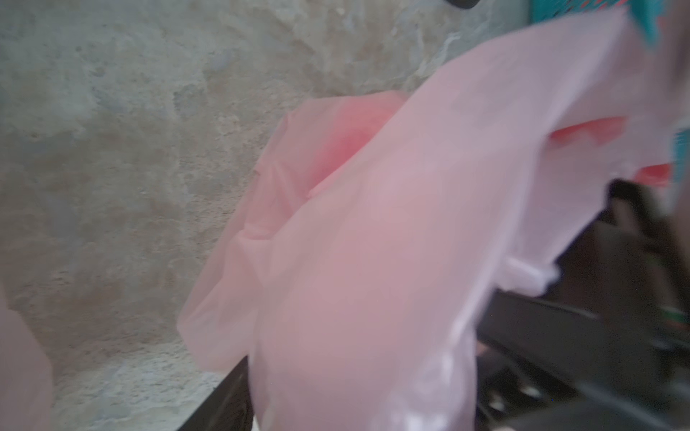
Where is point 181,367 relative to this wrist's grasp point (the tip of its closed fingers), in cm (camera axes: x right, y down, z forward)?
(-8.0, 1.9, 2.9)

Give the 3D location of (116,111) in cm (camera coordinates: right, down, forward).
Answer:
(-11.1, -5.3, 12.2)

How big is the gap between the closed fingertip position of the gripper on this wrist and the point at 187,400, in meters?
0.09

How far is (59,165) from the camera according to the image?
11.1 cm

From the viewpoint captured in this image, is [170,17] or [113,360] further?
[170,17]

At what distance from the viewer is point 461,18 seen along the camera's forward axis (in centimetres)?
24.9

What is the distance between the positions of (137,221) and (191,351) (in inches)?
2.70

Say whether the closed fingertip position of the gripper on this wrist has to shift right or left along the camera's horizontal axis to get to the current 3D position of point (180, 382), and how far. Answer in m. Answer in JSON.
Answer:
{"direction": "left", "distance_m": 0.080}

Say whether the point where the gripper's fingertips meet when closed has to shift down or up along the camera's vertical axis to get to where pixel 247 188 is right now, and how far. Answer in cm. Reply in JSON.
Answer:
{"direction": "up", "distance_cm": 7.0}

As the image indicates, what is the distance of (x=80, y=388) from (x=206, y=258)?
0.07 metres

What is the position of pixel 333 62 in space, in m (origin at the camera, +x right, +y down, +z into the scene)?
(-0.003, -0.112, 0.178)

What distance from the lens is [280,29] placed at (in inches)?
6.41

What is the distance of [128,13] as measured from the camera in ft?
0.42

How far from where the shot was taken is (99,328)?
0.11 m

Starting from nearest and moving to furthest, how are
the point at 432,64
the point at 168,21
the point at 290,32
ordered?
the point at 168,21, the point at 290,32, the point at 432,64

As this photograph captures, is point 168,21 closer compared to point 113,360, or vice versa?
point 113,360

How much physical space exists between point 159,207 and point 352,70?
6.20 inches

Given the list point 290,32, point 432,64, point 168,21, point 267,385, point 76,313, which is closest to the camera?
point 267,385

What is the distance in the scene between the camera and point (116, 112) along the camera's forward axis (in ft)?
0.40

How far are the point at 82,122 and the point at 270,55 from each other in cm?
10.7

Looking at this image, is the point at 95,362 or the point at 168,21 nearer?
the point at 95,362

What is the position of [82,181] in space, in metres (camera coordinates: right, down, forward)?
(-0.121, -0.019, 0.114)

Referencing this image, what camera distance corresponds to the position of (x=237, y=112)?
0.482 feet

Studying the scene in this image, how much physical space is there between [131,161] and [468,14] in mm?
328

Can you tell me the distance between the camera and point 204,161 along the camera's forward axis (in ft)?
0.45

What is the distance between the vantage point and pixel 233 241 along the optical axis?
14.0cm

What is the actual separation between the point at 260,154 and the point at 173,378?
0.402 feet
